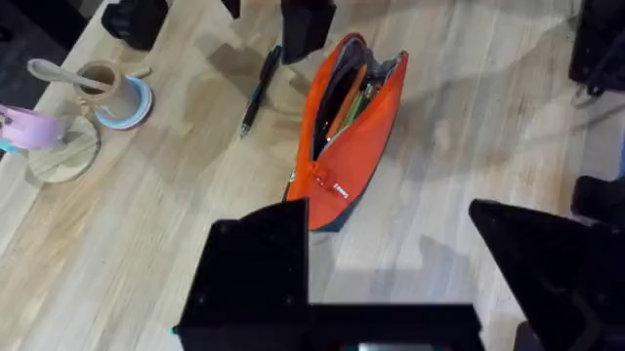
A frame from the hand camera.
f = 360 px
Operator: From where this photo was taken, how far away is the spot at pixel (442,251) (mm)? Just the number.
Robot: 395
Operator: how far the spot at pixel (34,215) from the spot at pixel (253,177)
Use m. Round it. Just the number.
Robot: 0.30
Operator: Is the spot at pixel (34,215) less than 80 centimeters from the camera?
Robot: Yes.
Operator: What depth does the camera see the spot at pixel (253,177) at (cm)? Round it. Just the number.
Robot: 45
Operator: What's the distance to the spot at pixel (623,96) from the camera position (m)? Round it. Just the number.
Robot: 0.43
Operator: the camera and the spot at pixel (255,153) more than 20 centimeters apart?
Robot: Yes.
